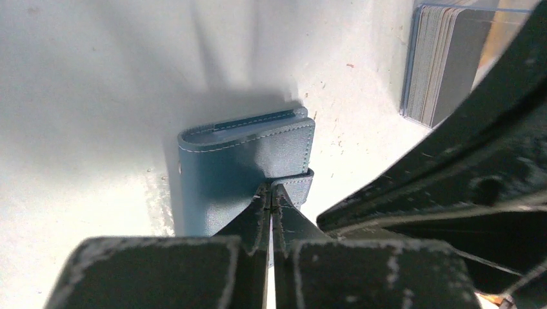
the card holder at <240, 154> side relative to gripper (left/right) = left
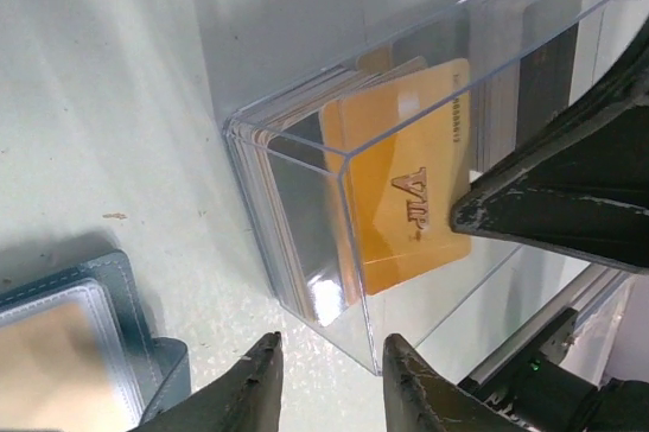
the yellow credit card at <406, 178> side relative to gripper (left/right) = right
